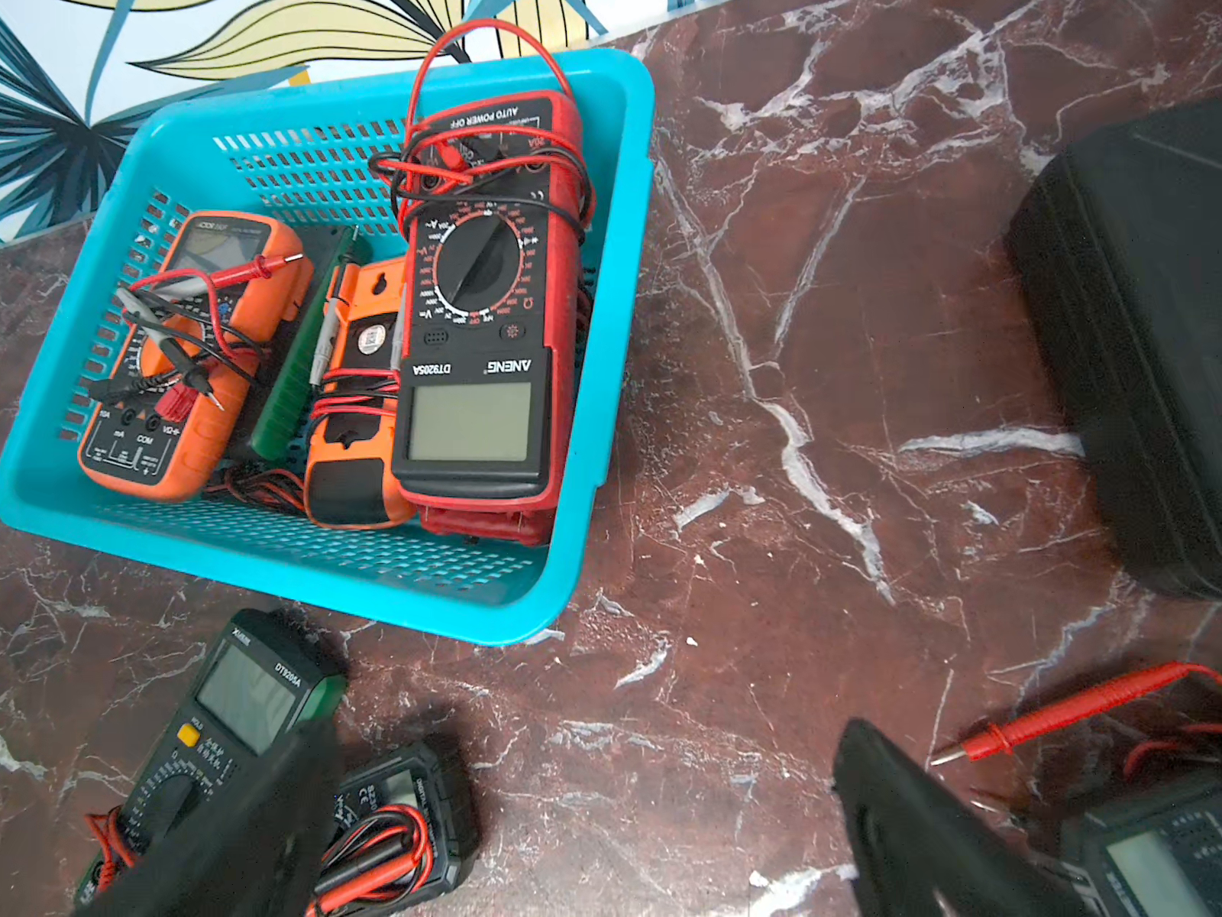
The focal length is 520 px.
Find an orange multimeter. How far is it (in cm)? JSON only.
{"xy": [353, 491], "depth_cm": 29.7}
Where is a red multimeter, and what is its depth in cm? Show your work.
Pixel: (486, 403)
Endpoints: (483, 510), (499, 98)
Apparent size = √((499 − 483)² + (510 − 98)²) = 412 px
Actual size ≈ 18.5 cm
Distance = focal length × actual size / apparent size = 520 × 18.5 / 412 = 23.3 cm
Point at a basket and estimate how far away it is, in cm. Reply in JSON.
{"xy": [272, 150], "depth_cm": 34.1}
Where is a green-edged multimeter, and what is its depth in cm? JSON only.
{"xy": [266, 682], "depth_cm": 30.5}
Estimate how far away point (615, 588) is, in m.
0.29
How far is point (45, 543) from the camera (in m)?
0.42
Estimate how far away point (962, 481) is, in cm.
25.8
